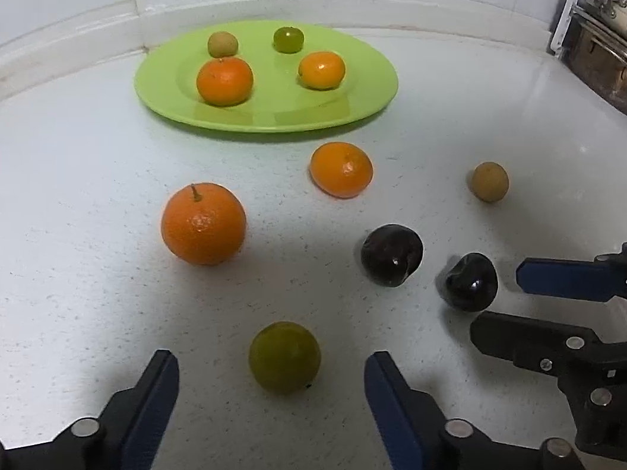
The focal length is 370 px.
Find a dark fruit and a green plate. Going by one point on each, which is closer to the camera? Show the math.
Dark fruit: pixel (392, 250), depth ≈ 15.5 cm
Green plate: pixel (280, 103), depth ≈ 25.4 cm
Depths: 15.5 < 25.4
Closer to the camera: dark fruit
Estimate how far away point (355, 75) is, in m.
0.277
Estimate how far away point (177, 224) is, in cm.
15.5
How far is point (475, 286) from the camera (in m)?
0.149
